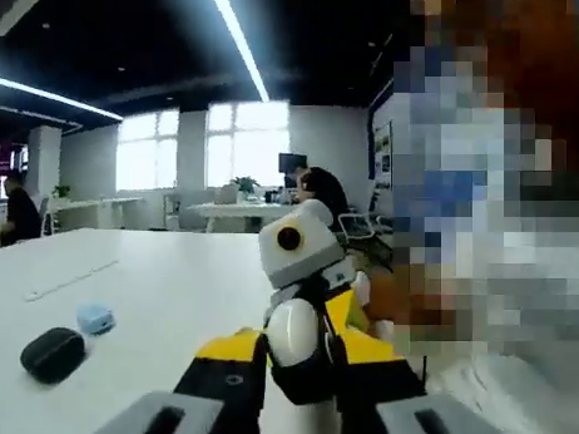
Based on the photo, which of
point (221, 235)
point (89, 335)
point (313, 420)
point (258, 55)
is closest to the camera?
point (313, 420)

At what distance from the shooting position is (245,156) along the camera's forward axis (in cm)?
463.3

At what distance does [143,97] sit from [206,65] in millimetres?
1547

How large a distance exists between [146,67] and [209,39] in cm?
110.5

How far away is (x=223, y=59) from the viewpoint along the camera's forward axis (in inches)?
118.28

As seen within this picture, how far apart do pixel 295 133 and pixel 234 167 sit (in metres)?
1.236

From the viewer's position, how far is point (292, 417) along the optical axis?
0.170 metres

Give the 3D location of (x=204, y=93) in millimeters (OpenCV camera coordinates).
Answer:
(-1467, -2097, 4019)

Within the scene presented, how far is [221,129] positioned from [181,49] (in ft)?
6.693

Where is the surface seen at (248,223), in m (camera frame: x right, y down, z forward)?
(-0.565, 0.097, 3.642)

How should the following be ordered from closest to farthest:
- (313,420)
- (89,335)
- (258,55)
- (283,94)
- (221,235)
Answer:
(313,420), (89,335), (221,235), (258,55), (283,94)

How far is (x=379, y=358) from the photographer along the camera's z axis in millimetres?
85

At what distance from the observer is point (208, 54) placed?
2.828 m

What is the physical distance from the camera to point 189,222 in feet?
10.185

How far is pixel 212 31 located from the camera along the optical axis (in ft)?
7.662

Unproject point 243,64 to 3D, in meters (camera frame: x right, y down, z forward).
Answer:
(-0.656, -2.112, 3.214)

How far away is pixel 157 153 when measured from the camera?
453.9 centimetres

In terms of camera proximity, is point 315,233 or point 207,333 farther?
point 207,333

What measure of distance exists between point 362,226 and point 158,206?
3653mm

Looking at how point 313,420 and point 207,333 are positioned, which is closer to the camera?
point 313,420

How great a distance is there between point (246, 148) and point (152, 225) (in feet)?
7.318

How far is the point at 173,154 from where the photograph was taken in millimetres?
4572

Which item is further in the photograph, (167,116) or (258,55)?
(167,116)
